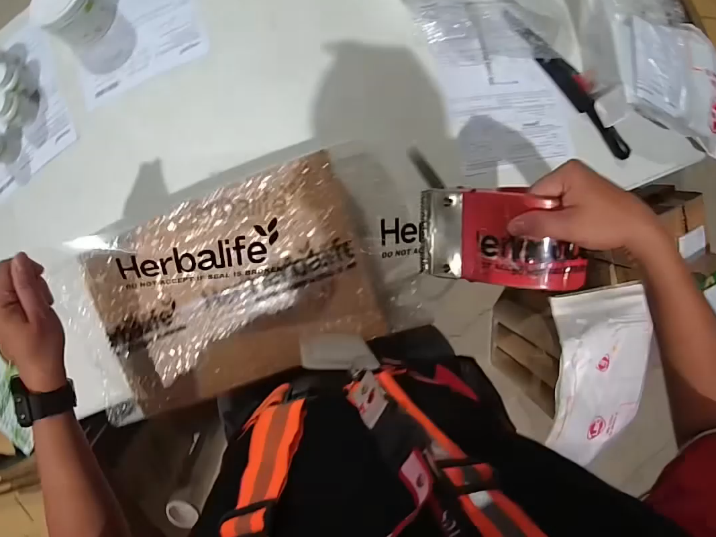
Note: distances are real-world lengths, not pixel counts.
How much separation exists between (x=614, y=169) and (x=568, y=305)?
41.4cm

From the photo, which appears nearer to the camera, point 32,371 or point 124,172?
point 32,371

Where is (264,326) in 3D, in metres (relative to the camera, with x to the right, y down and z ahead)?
(-0.104, 0.064, 0.447)

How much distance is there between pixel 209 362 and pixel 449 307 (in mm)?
1114

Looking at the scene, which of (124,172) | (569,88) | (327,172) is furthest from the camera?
(569,88)

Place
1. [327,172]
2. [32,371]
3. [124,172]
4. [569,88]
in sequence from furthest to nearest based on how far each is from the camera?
[569,88]
[124,172]
[327,172]
[32,371]

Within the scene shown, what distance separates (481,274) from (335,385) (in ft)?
0.538

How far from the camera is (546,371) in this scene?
1.014 metres

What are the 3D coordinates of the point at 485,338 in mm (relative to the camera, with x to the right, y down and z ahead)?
(465, 247, 1438)

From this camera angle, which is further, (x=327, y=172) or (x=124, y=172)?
(x=124, y=172)

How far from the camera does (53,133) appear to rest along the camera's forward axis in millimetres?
500

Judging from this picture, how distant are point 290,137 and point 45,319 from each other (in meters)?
0.396

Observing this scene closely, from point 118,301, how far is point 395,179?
0.394 meters

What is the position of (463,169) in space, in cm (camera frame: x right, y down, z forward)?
(15.6, -14.7, 58.2)

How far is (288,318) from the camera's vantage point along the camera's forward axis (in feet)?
1.476

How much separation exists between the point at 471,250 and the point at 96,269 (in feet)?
1.369

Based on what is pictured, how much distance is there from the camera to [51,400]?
0.260 metres

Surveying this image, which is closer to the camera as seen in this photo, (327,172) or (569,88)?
(327,172)

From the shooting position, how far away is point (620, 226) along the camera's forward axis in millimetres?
261

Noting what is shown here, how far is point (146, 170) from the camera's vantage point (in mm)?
531

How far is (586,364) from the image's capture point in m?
0.875

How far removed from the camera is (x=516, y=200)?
321mm

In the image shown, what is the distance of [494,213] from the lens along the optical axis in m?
0.328
